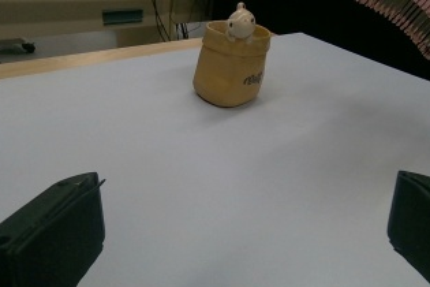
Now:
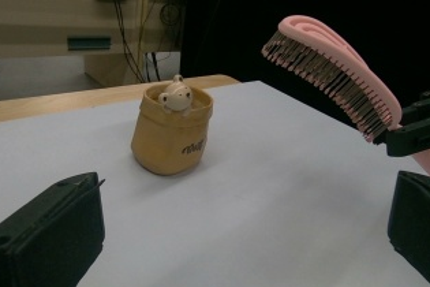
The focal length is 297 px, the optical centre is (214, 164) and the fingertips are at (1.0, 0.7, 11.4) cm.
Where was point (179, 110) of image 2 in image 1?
[243, 37]
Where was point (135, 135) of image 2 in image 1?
[198, 71]
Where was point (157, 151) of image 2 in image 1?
[221, 82]
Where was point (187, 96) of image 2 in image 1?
[251, 22]
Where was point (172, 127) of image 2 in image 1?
[235, 56]
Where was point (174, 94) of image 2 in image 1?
[239, 20]
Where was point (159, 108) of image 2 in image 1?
[223, 38]
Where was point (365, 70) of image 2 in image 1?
out of view
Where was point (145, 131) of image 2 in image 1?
[208, 64]
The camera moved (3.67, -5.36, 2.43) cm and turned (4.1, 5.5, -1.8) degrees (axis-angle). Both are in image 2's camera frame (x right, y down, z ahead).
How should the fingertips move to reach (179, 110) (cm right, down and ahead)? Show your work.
Match in image 1: (243, 37)
Lens distortion: small
Corrected for the turn = (243, 37) rotated by (-4.1, -5.5, 1.8) degrees = (218, 63)
Shift in y = 63 - 110 = -47 px
Pixels from centre = 63 - 164 = -101 px
Depth = (focal length · move down - pixels from centre · move ahead) / shift = (297 · (-5.36) - (-101) · 2.43) / (-47) = (-1591.92 - (-245.43)) / (-47) = -1346.49 / (-47) = 28.6 cm
Right of the camera = (x - centre x) · depth / focal length = (179 - 214) · 28.6 / 297 = -3.4 cm
Down from the camera = (y - centre y) · depth / focal length = (110 - 164) · 28.6 / 297 = -5.2 cm
From the fingertips = (right, down, depth) - fingertips = (-3.4, -5.2, 28.6) - (1.0, 0.7, 11.4) = (-4.4, -5.9, 17.2) cm
Between the fingers? no
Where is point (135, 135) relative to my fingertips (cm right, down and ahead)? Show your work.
Match in image 1: (198, 71)
Lens distortion: small
Corrected for the turn = (198, 71) rotated by (-4.1, -5.5, 1.8) degrees = (172, 92)
Shift in y = 92 - 135 = -43 px
Pixels from centre = 92 - 164 = -72 px
Depth = (focal length · move down - pixels from centre · move ahead) / shift = (297 · (-5.36) - (-72) · 2.43) / (-43) = (-1591.92 - (-174.96)) / (-43) = -1416.96 / (-43) = 33.0 cm
Right of the camera = (x - centre x) · depth / focal length = (135 - 214) · 33.0 / 297 = -8.8 cm
Down from the camera = (y - centre y) · depth / focal length = (135 - 164) · 33.0 / 297 = -3.2 cm
From the fingertips = (right, down, depth) - fingertips = (-8.8, -3.2, 33.0) - (1.0, 0.7, 11.4) = (-9.8, -3.9, 21.6) cm
Between the fingers? no
